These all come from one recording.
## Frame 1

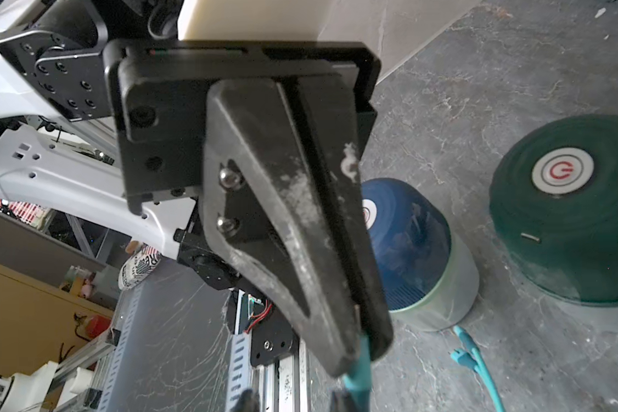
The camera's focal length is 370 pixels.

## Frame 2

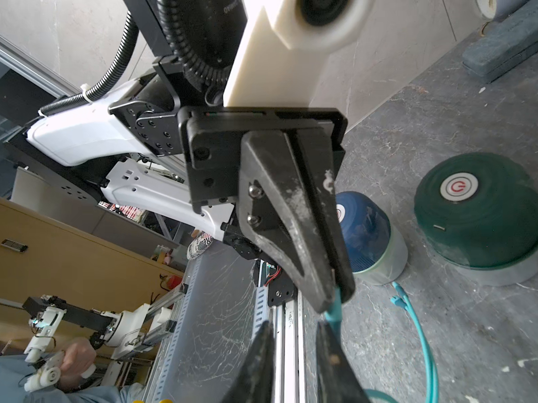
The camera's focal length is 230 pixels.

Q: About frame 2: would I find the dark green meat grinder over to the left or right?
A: right
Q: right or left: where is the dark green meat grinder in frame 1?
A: right
